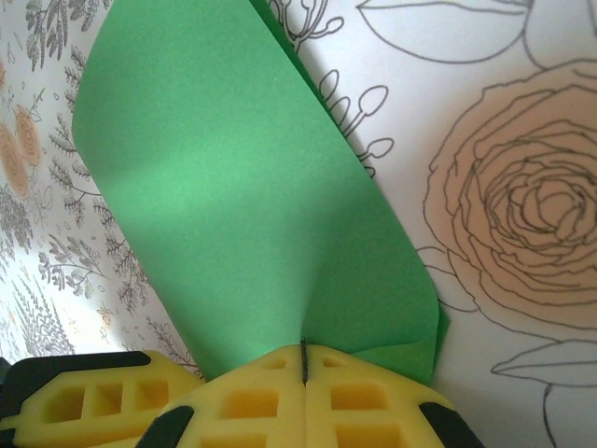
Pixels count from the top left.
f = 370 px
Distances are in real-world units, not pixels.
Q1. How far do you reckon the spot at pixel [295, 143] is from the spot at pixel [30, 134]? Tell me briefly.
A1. Estimated: 17.1 centimeters.

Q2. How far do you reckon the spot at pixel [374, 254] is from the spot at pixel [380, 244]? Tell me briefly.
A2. Estimated: 0.3 centimeters.

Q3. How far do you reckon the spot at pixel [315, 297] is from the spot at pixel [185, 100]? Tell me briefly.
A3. Estimated: 5.8 centimeters.

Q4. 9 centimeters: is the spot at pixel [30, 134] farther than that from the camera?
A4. yes

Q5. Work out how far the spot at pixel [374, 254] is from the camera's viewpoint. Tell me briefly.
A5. I'd estimate 7.2 centimeters.

